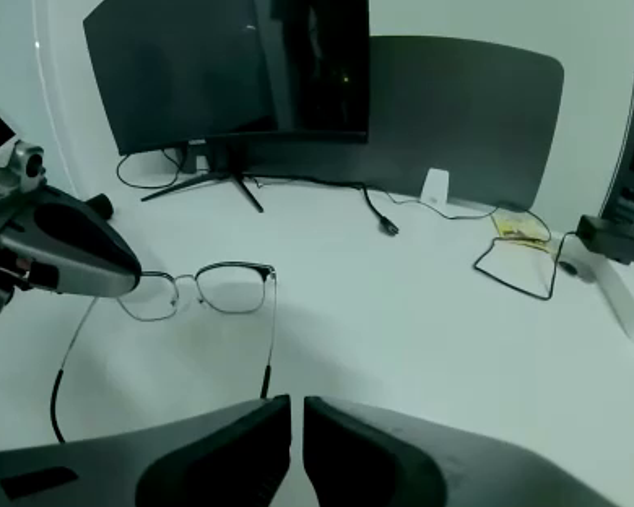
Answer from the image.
1. Estimate the true distance between pixel (225, 264) and pixel (429, 382). Round it. Say it as you would aloud.
nine inches
2. camera distance: pixel (316, 75) less than pixel (429, 382)?
no
3. How much farther into the scene does pixel (319, 54) lie than pixel (249, 369)? Round it. Say it as you would aloud.
five inches
4. Could you estimate how far pixel (317, 229) is from the camera? Round it. Say it as you would aloud.
thirteen inches
5. Please report the distance between the lens and pixel (225, 264). Round it. Say it as you would aloud.
ten inches
6. Can you tell how far pixel (361, 134) is from the camera? Round it. Say it as you would aloud.
thirteen inches
7. If you stretched a string from pixel (317, 229) straight to pixel (361, 134), how long would it be? Round it. Say it as you would aloud.
six inches
